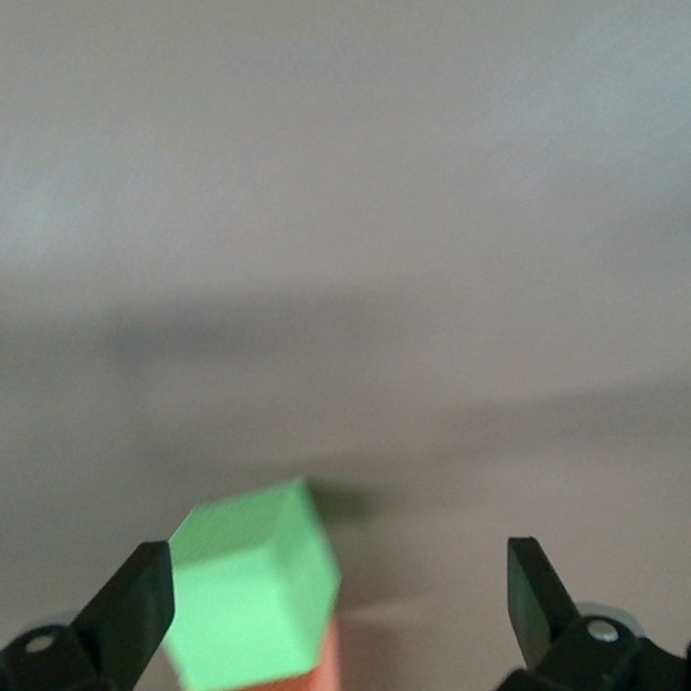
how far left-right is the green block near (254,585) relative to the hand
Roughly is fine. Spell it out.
Left: four centimetres.
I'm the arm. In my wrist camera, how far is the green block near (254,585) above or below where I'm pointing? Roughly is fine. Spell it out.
Down: four centimetres.
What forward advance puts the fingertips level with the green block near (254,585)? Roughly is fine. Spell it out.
Five centimetres.
